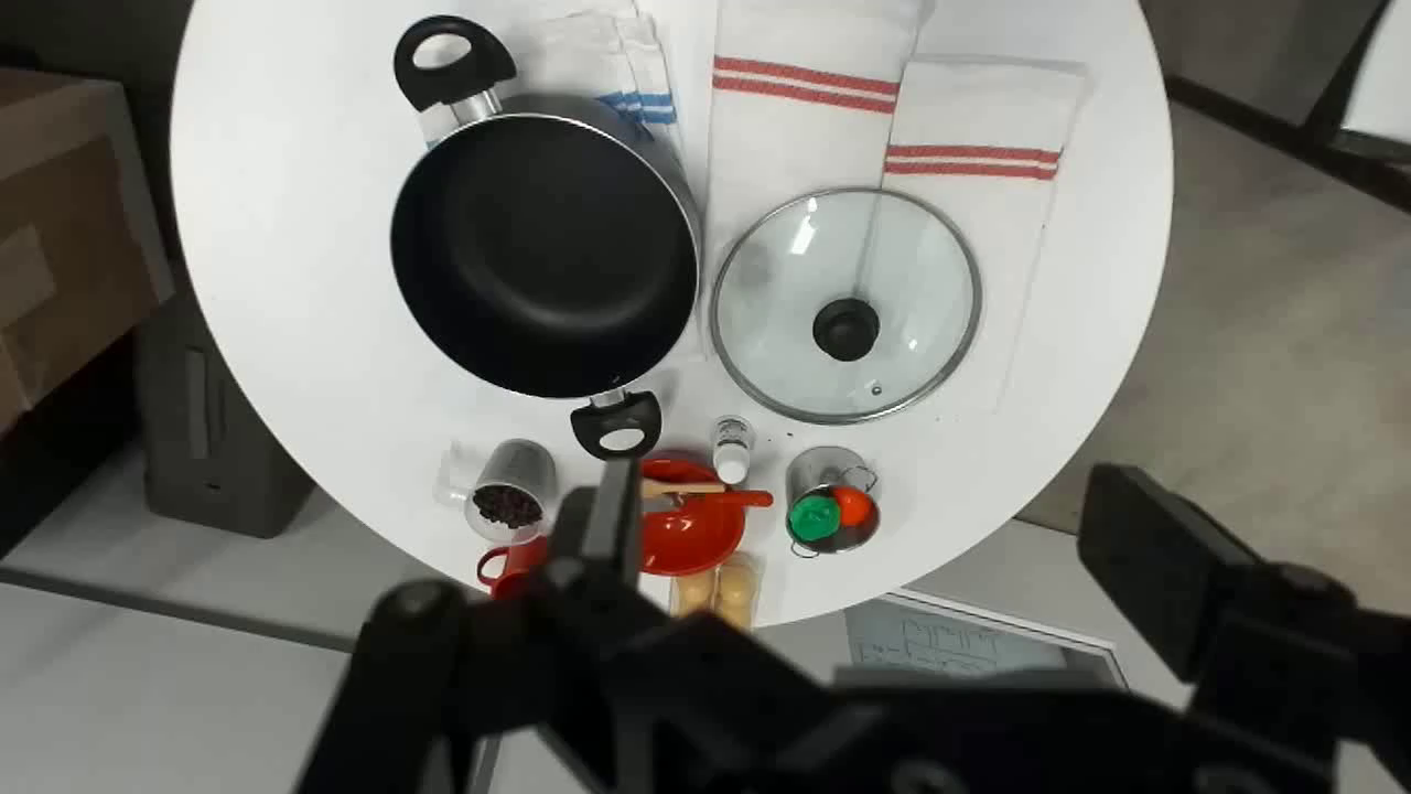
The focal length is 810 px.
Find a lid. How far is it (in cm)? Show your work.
Position in the image: (847, 306)
Opposite edges: (725, 365), (965, 245)
Apparent size = √((965 − 725)² + (365 − 245)²) = 268 px
Actual size ≈ 24.9 cm
Distance from the camera = focal length × actual size ÷ apparent size = 810 × 24.9 ÷ 268 = 75.3 cm
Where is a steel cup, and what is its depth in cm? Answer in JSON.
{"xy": [817, 469], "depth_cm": 85.1}
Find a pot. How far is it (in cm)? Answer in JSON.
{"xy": [545, 254], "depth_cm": 73.4}
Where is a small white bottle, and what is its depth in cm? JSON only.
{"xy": [731, 453], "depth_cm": 80.1}
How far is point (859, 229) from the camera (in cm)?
71.3
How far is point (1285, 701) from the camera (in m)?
0.086
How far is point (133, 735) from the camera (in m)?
1.158
